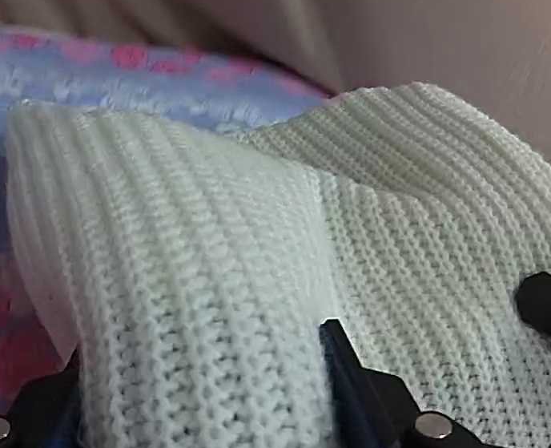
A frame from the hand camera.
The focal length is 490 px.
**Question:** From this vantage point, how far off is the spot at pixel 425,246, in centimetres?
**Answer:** 15.9 cm

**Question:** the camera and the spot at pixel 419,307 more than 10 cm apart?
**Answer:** yes

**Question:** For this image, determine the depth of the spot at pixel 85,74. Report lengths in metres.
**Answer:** 0.300 m

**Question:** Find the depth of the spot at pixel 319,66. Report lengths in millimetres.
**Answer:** 434 mm

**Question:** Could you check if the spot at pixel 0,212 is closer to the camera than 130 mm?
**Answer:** no

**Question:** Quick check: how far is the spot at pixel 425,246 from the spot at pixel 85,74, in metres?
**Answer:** 0.249 m

